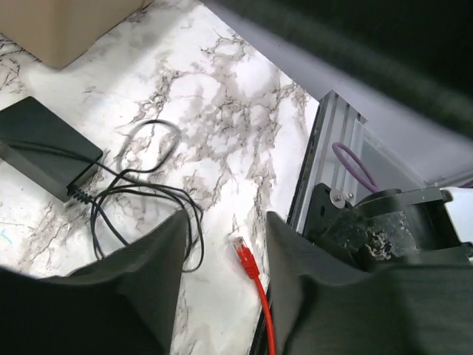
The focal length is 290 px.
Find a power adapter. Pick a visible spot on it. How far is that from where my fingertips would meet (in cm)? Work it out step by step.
Where the fingertips would meet: at (225, 217), depth ≈ 14.9 cm
Power adapter: at (26, 121), depth ≈ 21.3 cm
Forward = object depth − fingertip depth = 21.3 − 14.9 = 6.4 cm
Right of the fingertips ≈ -15.1 cm
Down from the fingertips ≈ -6.3 cm
Distance = √(forward² + right² + down²) = √(6.4² + (-15.1)² + (-6.3)²) = 17.6 cm
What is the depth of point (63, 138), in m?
0.223
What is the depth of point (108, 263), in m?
0.081
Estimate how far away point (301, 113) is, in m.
0.457
